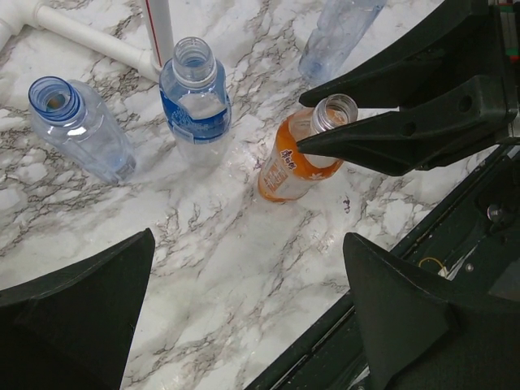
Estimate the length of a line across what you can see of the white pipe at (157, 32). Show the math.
Real span ≈ 2.3 cm
Edge pixels: (148, 34), (171, 31)
Span in pixels = √((171 − 148)² + (34 − 31)²) = 23 px
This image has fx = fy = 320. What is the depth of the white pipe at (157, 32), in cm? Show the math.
Depth = focal length × real span ÷ span in pixels = 320 × 2.3 ÷ 23 = 32.0 cm
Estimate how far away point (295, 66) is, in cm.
46.6
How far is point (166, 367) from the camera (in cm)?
37.1
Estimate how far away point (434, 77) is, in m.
0.201
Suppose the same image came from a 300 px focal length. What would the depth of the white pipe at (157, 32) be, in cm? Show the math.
Depth = focal length × real span ÷ span in pixels = 300 × 2.3 ÷ 23 = 30.0 cm
